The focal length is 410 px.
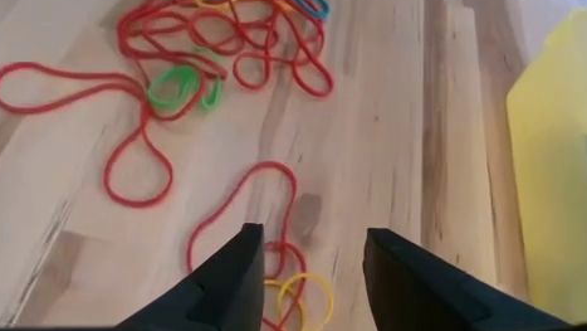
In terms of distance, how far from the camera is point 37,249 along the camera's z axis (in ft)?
0.58

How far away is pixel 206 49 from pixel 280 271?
144 mm

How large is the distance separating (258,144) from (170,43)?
8.8 centimetres

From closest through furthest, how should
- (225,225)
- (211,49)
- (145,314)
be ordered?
(145,314) → (225,225) → (211,49)

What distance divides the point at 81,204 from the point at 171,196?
0.137 feet

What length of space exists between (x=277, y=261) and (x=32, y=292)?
0.11 m

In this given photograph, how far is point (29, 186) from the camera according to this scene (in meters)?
0.19

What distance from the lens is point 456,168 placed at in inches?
9.85

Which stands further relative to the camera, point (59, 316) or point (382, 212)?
point (382, 212)

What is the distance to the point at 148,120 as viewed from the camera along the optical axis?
22.0cm

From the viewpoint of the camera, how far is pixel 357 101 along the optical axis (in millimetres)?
260

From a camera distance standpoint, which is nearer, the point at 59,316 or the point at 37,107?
the point at 59,316

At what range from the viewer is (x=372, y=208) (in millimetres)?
224

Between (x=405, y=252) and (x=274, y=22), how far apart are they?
0.740ft

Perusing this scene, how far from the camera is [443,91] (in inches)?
11.09

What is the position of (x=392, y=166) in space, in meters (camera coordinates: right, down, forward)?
(0.058, 0.001, 0.240)

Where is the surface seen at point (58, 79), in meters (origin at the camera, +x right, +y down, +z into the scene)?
(-0.130, -0.047, 0.220)

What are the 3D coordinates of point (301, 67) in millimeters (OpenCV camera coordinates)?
(5, -63, 264)

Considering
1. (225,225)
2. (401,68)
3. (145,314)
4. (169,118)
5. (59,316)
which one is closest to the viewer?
(145,314)

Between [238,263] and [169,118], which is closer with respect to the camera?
[238,263]

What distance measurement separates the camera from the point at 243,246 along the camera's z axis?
0.293ft

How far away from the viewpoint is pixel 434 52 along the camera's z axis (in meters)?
0.30
